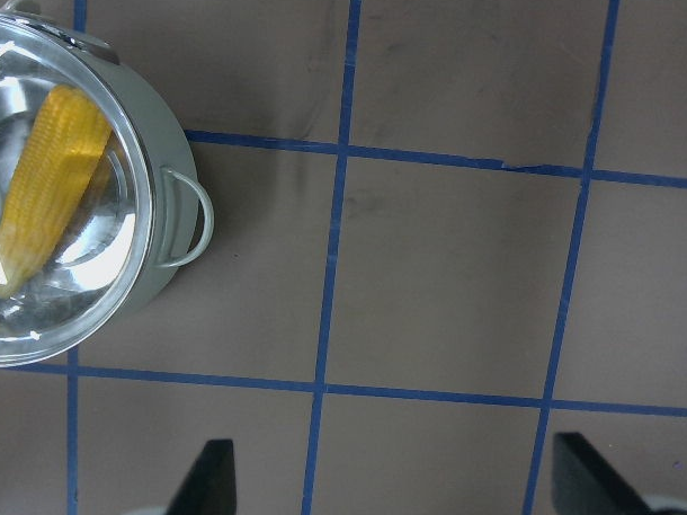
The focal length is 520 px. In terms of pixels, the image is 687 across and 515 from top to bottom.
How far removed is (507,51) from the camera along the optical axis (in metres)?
0.474

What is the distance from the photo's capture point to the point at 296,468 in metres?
0.545

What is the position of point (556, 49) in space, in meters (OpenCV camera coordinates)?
(0.198, -0.193, 0.475)

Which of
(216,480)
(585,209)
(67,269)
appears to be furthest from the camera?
(585,209)

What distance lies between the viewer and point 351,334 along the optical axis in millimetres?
520

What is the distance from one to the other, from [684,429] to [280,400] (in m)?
0.429

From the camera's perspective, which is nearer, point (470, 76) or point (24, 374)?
point (470, 76)

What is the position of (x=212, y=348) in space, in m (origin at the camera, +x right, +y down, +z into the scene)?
(-0.130, 0.090, 0.520)

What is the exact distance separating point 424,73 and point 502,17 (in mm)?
87

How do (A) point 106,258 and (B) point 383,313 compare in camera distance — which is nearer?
(A) point 106,258

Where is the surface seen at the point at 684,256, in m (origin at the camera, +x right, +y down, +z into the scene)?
(0.342, -0.001, 0.514)

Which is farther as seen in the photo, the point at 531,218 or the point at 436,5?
the point at 531,218

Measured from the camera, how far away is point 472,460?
21.59 inches

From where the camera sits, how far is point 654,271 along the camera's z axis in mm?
516

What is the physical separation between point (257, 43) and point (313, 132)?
93 millimetres

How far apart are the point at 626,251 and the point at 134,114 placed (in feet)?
1.515

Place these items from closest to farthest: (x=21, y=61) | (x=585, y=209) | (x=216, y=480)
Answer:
(x=216, y=480) < (x=21, y=61) < (x=585, y=209)

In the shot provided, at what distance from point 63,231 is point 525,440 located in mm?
481

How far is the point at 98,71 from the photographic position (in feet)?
1.133

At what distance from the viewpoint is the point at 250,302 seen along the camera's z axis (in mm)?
512

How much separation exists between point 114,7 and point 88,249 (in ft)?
0.729

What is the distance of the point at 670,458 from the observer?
553 mm

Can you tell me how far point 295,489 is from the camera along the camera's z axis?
1.804 ft
